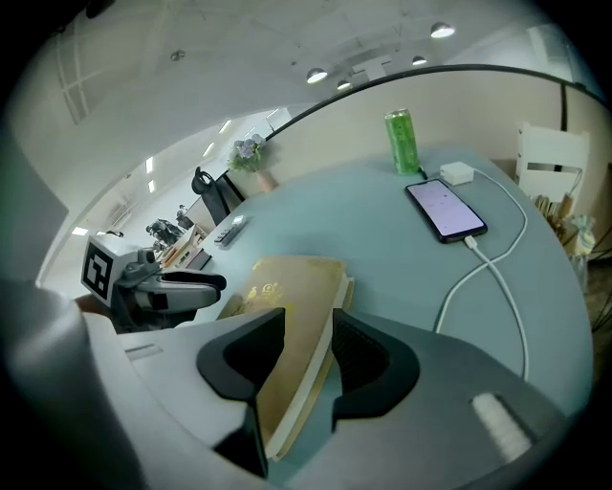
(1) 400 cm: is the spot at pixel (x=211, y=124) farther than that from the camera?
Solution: nope
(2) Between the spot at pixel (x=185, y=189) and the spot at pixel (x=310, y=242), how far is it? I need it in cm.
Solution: 664
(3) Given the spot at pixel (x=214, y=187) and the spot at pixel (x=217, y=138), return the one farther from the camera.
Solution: spot at pixel (x=217, y=138)
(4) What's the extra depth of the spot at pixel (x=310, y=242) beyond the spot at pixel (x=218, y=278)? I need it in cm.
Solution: 9
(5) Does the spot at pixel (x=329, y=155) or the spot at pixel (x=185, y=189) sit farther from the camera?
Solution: spot at pixel (x=185, y=189)
